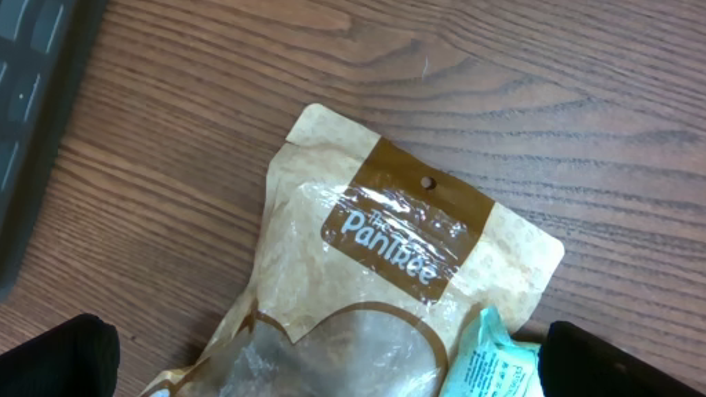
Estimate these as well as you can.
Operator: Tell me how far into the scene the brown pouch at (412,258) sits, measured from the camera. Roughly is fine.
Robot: 23 centimetres
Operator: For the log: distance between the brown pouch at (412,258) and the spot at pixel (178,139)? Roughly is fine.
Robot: 15 centimetres
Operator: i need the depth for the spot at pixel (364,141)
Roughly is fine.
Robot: 24 centimetres
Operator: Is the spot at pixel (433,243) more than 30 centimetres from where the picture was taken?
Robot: no
